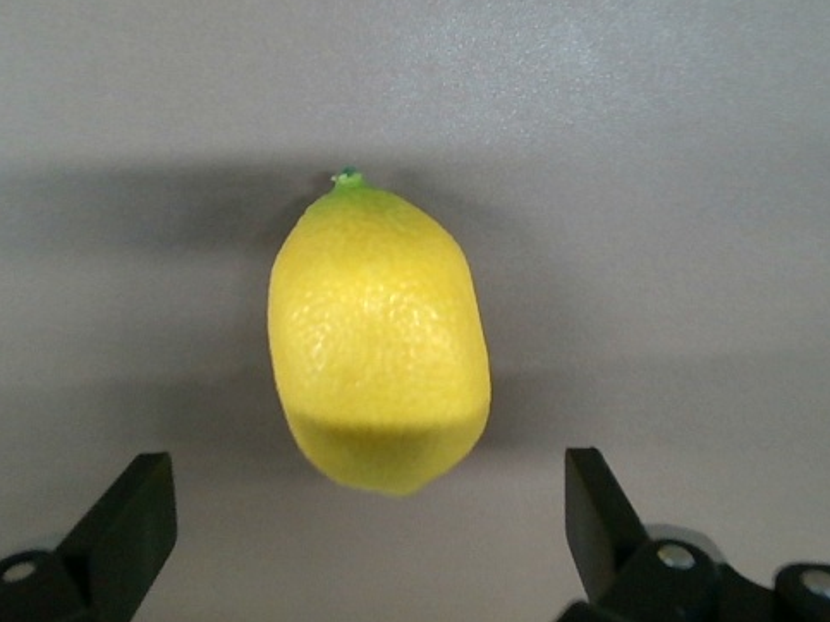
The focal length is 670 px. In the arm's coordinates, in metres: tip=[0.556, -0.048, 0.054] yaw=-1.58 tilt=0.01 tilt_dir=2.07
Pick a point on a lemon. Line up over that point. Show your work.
Lemon: pixel (382, 377)
Spot straight below the gripper: (371, 459)
Error right in the image ~ 0.003 m
Error up in the image ~ 0.022 m
Image right, in the arm's axes = (cos(yaw), sin(yaw)) = (cos(-1.58), sin(-1.58)) = (-0.009, -1.000)
Image up, in the arm's axes = (-sin(yaw), cos(yaw)) = (1.000, -0.009)
Move = error right * image right + error up * image up = 0.003 * (-0.009, -1.000) + 0.022 * (1.000, -0.009) = (0.022, -0.003) m
Target = tip + move = (0.556, -0.048) + (0.022, -0.003) = (0.578, -0.051) m
Length of the move = sqrt(0.022**2 + (-0.003)**2) = 0.022 m
Lined up before the move (within 0.02 m)? 0.022 >= 0.02, so no
